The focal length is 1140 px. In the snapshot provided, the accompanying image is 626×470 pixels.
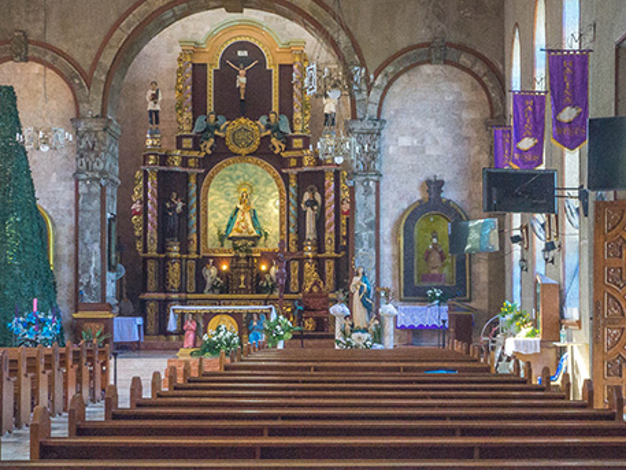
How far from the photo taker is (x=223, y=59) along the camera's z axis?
85.6ft

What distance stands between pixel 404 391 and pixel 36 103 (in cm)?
1577

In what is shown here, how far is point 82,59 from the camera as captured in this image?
70.8 feet

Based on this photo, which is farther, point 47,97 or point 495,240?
point 47,97

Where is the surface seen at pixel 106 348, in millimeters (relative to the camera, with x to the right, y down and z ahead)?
(-2784, 1536, 15368)

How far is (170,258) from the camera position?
2513 centimetres

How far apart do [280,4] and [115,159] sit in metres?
4.38

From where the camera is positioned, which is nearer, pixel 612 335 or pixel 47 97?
pixel 612 335

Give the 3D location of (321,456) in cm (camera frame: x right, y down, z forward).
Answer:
(4, 95, 485)

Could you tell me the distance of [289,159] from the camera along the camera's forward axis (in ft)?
84.1

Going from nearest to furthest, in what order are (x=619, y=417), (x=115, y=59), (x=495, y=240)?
(x=619, y=417), (x=495, y=240), (x=115, y=59)

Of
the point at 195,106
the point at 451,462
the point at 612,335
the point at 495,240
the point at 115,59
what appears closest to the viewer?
the point at 451,462

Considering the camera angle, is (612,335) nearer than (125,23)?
Yes

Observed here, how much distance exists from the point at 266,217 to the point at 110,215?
194 inches

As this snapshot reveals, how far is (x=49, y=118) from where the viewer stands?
22255 mm

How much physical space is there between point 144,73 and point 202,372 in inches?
703

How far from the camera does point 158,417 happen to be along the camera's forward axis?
6203 mm

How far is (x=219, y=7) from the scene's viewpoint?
72.4 feet

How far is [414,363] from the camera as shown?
39.0 feet

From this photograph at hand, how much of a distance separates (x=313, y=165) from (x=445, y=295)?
5.29 meters

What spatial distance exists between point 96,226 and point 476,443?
17.4m

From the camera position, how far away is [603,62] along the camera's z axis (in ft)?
42.6

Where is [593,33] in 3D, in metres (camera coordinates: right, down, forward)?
(3.31, -2.37, 13.40)
